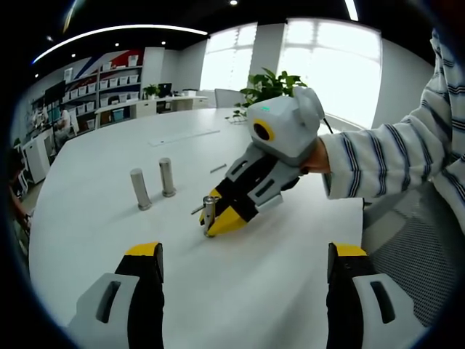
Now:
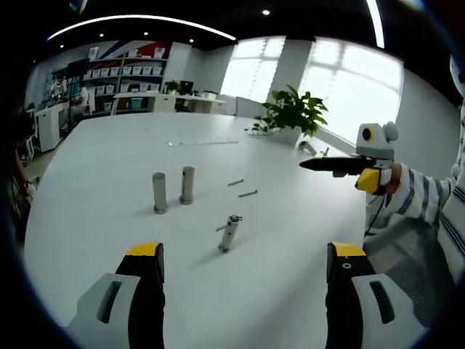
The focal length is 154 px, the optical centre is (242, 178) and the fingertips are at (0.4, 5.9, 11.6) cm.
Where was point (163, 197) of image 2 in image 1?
[144, 193]
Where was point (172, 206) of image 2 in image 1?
[156, 201]
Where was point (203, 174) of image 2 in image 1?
[184, 166]
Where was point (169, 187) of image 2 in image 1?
[149, 182]
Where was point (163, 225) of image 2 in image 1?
[148, 221]
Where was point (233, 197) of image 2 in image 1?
[216, 182]
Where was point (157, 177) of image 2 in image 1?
[135, 174]
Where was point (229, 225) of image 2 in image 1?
[205, 207]
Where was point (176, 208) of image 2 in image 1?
[160, 202]
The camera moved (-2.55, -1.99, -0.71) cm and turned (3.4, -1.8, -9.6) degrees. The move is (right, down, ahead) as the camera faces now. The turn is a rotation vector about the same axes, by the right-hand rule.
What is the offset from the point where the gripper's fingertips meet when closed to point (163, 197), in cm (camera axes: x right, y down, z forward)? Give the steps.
In image 1: (144, 193)
Lens distortion: too large to triangulate
Depth ≈ 21.1 cm
Right of the camera ≈ -12.1 cm
Down from the camera ≈ 2.9 cm
From the fingertips = (right, down, depth) − fingertips = (-12.1, 2.9, 21.1) − (0.4, 5.9, 11.6) = (-12.5, -3.0, 9.5) cm
Between the fingers? no
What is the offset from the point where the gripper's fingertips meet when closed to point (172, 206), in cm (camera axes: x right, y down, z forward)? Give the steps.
In image 1: (156, 201)
Lens distortion: too large to triangulate
Depth ≈ 23.9 cm
Right of the camera ≈ -11.9 cm
Down from the camera ≈ 4.8 cm
From the fingertips = (right, down, depth) − fingertips = (-11.9, 4.8, 23.9) − (0.4, 5.9, 11.6) = (-12.3, -1.1, 12.3) cm
Between the fingers? no
